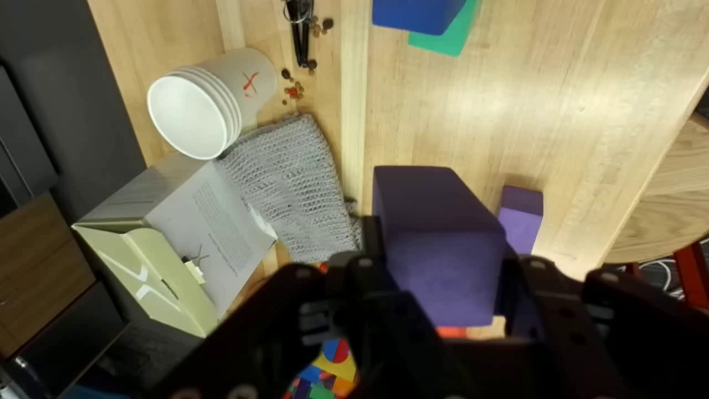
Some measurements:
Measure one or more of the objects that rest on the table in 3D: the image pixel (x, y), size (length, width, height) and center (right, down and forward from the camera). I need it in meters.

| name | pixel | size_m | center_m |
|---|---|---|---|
| white paper cup | [202, 109] | [0.074, 0.073, 0.111] | [-0.123, -0.102, 0.391] |

